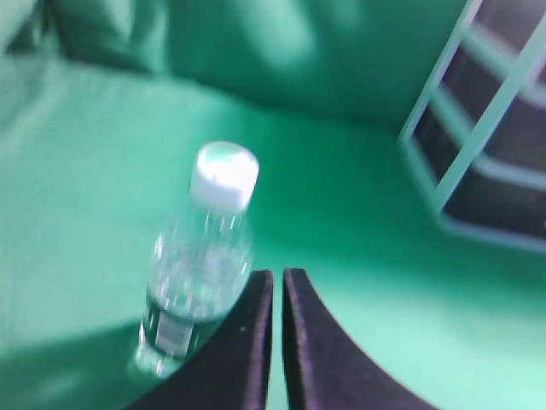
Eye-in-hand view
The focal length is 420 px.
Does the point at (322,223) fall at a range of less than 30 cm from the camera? no
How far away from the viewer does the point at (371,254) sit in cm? 45.8
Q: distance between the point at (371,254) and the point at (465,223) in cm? 15.8
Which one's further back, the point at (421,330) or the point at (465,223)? point at (465,223)
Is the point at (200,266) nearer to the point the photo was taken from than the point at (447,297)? yes
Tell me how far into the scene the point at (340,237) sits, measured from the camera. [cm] 46.8
